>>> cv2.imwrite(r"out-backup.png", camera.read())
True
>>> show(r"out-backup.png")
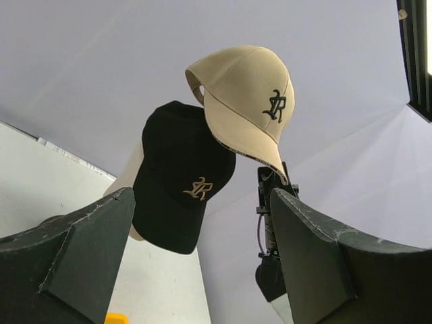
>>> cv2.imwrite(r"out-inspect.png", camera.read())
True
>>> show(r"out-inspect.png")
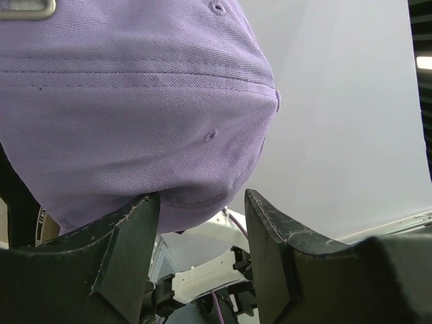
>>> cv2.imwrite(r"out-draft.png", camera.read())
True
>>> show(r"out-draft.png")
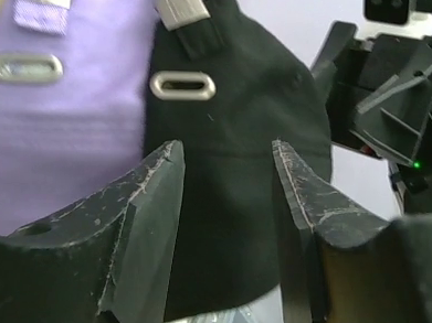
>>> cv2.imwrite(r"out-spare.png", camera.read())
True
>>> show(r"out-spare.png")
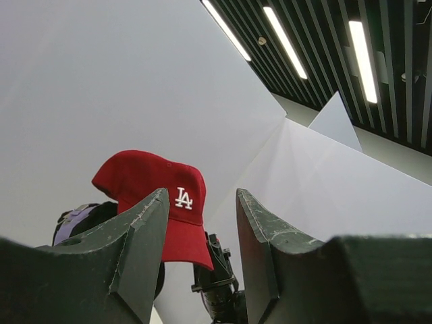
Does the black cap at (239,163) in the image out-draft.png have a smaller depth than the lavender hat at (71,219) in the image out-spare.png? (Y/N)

Y

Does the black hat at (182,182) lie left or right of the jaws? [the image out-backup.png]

left

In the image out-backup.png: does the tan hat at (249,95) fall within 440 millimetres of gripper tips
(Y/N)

Y

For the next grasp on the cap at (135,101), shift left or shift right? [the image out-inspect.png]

left

